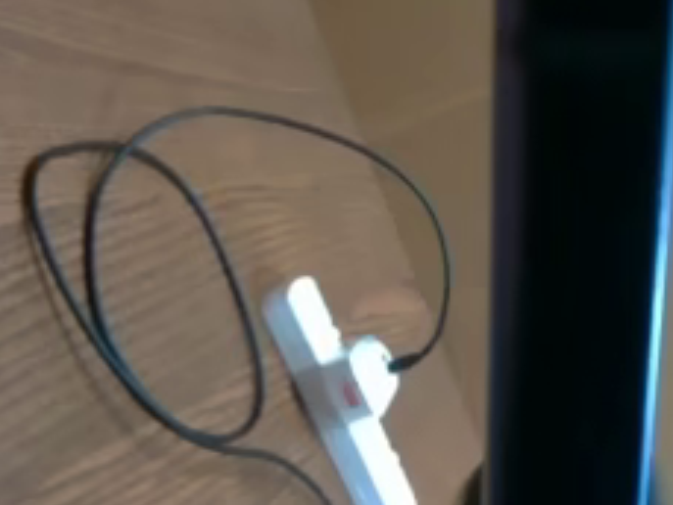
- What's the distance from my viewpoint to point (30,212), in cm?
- 49.7 cm.
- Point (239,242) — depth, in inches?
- 27.7 in.
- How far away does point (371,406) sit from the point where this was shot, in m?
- 0.678 m.
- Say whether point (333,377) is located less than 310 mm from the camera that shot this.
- Nope.
